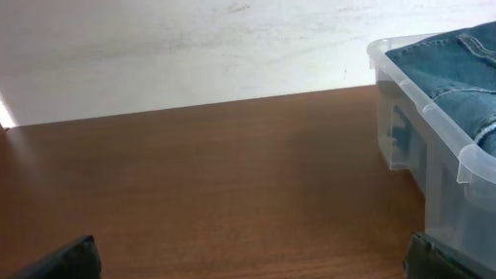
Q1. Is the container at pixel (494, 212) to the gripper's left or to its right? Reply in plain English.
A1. The container at pixel (494, 212) is positioned to the gripper's right.

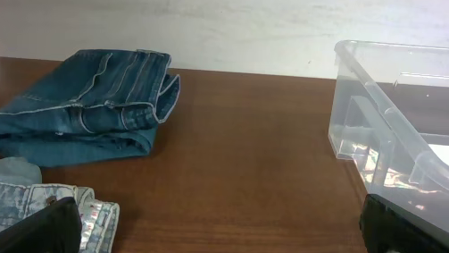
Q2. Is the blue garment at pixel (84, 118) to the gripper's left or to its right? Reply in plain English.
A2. The blue garment at pixel (84, 118) is positioned to the gripper's left.

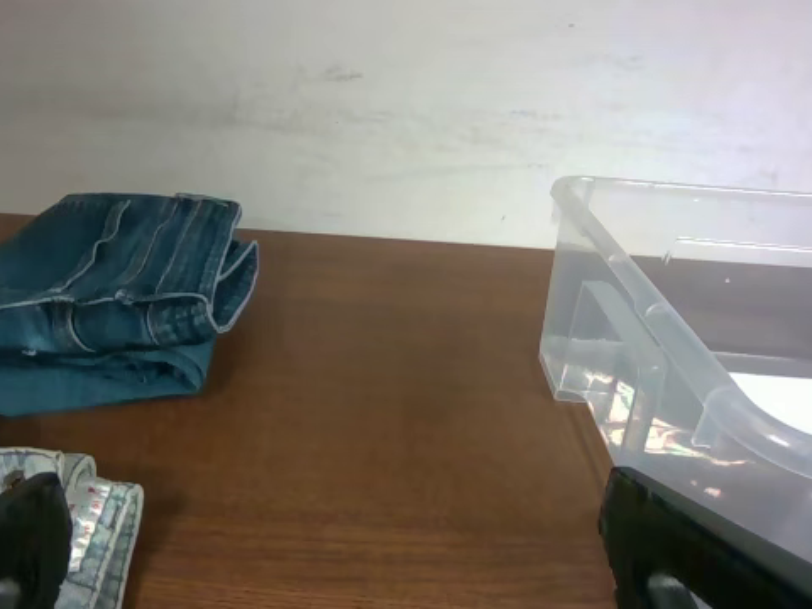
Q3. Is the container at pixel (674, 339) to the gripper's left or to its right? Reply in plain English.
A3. The container at pixel (674, 339) is positioned to the gripper's right.

